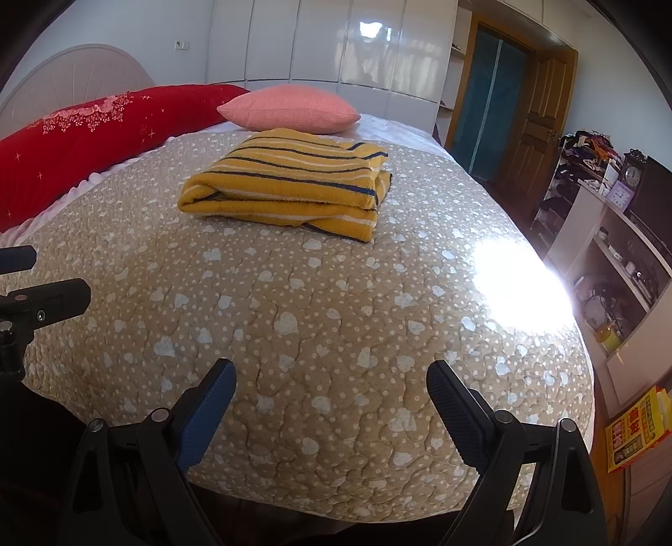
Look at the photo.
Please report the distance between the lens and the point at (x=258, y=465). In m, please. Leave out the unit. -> 0.130
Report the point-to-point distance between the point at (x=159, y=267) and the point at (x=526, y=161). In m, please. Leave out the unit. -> 3.175
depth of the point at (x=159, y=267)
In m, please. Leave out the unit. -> 0.201
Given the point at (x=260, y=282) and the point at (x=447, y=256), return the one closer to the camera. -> point at (x=260, y=282)
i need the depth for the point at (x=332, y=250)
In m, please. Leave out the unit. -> 0.245
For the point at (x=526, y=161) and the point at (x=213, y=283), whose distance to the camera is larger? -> point at (x=526, y=161)
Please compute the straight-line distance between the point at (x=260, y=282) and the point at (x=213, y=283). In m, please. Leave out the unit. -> 0.040
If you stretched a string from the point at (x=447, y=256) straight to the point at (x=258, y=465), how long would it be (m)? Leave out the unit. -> 0.265
